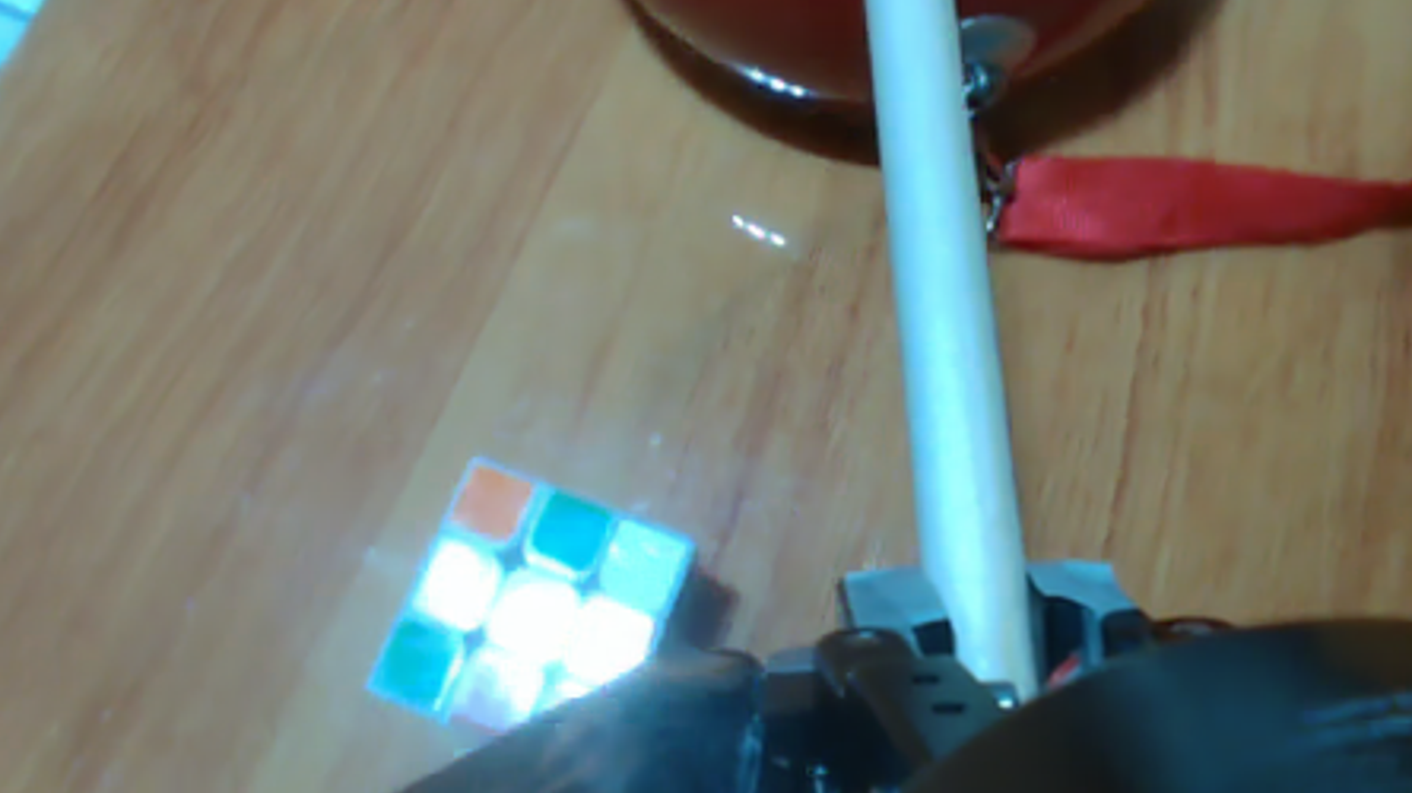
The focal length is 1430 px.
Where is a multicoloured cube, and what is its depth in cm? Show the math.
Location: (541, 601)
Opposite edges: (483, 728), (586, 499)
Size in the image = √((586 − 483)² + (728 − 499)²) = 251 px
Actual size ≈ 5.2 cm
Distance = focal length × actual size ÷ size in the image = 1430 × 5.2 ÷ 251 = 29.6 cm
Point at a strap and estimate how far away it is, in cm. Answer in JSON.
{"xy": [1140, 204], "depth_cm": 38.2}
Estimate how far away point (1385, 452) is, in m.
0.370
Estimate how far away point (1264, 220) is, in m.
0.384
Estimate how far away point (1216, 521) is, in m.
0.366
